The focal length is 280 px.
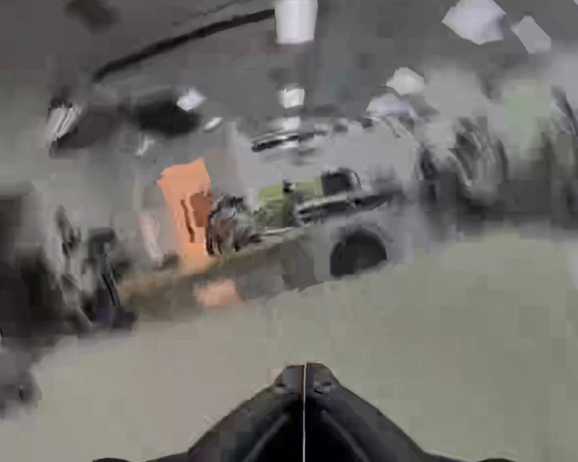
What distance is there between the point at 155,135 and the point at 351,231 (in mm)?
6387

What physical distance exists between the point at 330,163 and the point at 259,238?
6.815m

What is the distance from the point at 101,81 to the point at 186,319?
476.9 cm

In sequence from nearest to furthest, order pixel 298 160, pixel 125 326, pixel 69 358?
1. pixel 69 358
2. pixel 125 326
3. pixel 298 160

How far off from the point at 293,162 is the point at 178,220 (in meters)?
3.551

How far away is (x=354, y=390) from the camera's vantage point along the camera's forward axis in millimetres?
444

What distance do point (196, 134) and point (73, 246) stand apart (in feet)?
13.575

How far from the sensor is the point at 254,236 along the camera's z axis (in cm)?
142.5

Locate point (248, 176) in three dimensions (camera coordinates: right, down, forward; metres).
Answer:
(-1.025, -1.397, 7.034)

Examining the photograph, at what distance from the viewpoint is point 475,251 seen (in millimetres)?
1026

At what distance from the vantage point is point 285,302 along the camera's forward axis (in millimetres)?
966

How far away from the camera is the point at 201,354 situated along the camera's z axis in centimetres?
65.8

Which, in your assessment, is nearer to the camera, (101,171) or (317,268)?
(317,268)

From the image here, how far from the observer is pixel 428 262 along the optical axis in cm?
104.1

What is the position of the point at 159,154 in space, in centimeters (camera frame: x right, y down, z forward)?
(-318.7, -189.3, 629.7)

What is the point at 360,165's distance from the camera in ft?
25.479

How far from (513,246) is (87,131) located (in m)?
6.698

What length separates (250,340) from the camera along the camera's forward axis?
711 mm

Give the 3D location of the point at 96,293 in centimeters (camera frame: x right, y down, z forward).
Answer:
(-261.5, 82.0, 316.4)

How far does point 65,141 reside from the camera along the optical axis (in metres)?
4.556

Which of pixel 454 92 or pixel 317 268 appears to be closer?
pixel 317 268

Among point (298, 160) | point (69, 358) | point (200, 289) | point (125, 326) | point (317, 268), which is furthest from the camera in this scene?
point (298, 160)

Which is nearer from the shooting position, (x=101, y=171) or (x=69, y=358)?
(x=69, y=358)
